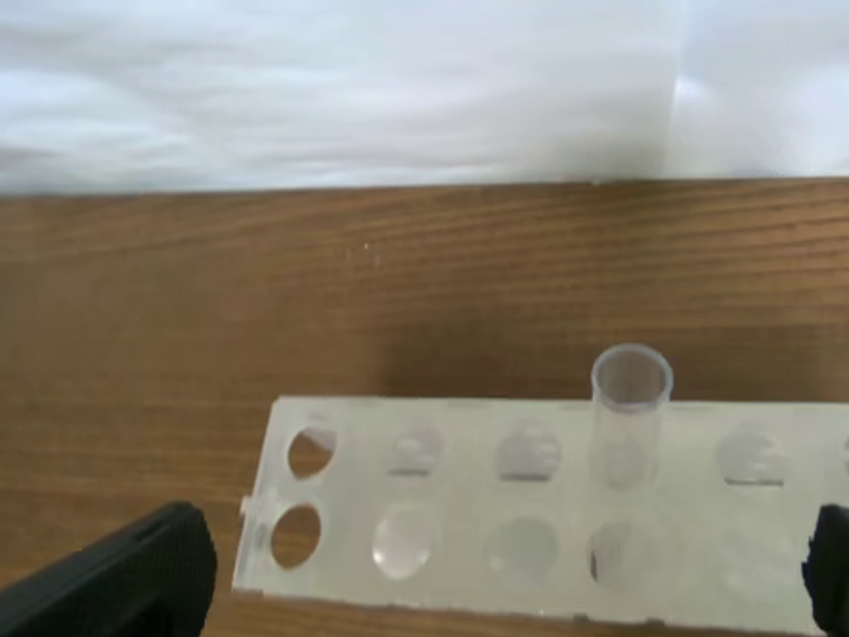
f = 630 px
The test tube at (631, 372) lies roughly 3.3 inches from the fingertips.
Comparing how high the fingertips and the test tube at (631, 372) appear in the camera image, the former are lower.
